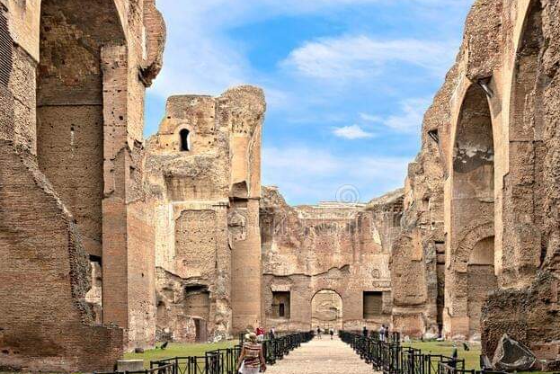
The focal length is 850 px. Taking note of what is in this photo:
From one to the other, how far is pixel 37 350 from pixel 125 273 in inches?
243

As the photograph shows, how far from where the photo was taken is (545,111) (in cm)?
1316

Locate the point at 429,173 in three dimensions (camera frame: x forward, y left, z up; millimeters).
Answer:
(29808, -5218, 455)

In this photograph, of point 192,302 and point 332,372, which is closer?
point 332,372

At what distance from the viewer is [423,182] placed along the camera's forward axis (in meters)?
30.8

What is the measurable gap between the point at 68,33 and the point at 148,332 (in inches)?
286

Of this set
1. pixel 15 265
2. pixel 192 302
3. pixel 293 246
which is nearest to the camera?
pixel 15 265

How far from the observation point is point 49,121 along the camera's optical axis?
19035 mm

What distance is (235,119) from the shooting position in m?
37.6

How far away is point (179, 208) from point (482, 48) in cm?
1717

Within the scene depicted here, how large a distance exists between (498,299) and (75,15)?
1148 centimetres

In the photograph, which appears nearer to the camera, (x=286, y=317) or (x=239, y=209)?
(x=239, y=209)

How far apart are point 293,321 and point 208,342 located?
600 inches

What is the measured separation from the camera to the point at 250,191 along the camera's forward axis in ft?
125

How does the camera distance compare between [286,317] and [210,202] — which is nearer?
[210,202]

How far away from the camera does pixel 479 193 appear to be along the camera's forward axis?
81.3 feet

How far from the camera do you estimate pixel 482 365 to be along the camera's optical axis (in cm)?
1156

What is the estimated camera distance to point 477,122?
24336 millimetres

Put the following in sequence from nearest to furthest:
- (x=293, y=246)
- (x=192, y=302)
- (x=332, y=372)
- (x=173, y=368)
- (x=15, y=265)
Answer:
(x=173, y=368), (x=15, y=265), (x=332, y=372), (x=192, y=302), (x=293, y=246)

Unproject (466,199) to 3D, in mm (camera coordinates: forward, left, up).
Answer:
(24816, -5422, -354)

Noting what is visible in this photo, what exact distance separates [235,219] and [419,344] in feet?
49.5

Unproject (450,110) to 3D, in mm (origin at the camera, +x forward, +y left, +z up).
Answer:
(26415, -5284, 2376)

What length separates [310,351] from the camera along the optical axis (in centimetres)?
2440
